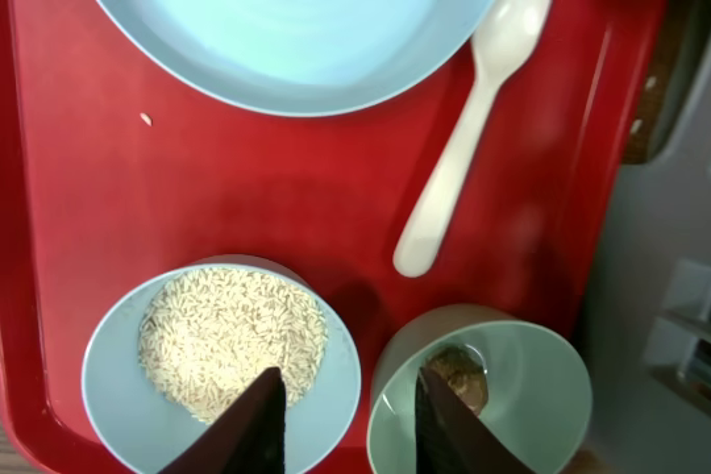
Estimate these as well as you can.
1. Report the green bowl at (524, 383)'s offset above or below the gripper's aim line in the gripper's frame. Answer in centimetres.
down by 12 centimetres
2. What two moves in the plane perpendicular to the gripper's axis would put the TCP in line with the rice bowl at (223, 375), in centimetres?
left by 7 centimetres, down by 9 centimetres
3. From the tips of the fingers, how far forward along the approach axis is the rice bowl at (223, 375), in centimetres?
approximately 10 centimetres
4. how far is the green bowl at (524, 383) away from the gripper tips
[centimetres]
approximately 20 centimetres
